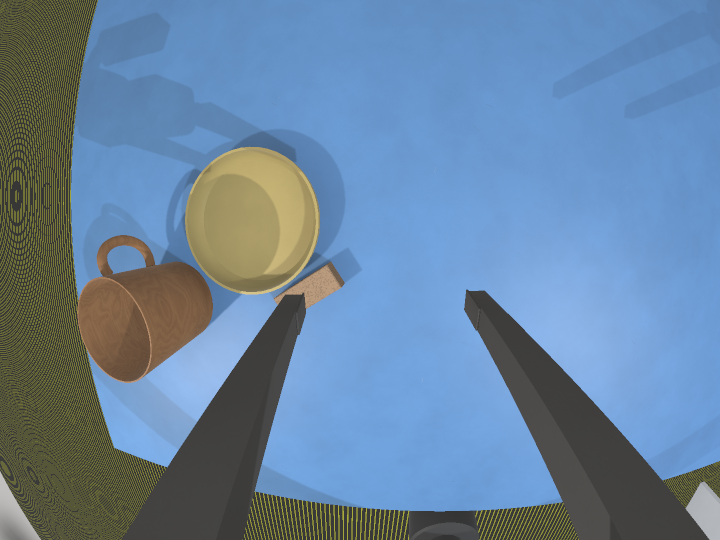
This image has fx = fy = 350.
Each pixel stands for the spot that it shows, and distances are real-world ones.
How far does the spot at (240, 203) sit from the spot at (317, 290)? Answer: 11 centimeters
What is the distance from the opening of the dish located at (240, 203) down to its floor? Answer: 2 centimeters
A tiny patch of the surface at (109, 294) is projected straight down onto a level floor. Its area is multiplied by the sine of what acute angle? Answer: 2 deg
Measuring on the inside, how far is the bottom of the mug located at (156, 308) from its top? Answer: 10 centimeters
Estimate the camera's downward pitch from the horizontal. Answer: 78 deg
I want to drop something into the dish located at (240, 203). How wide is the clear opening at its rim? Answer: 13 centimeters
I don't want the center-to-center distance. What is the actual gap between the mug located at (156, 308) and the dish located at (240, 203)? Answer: 2 centimeters
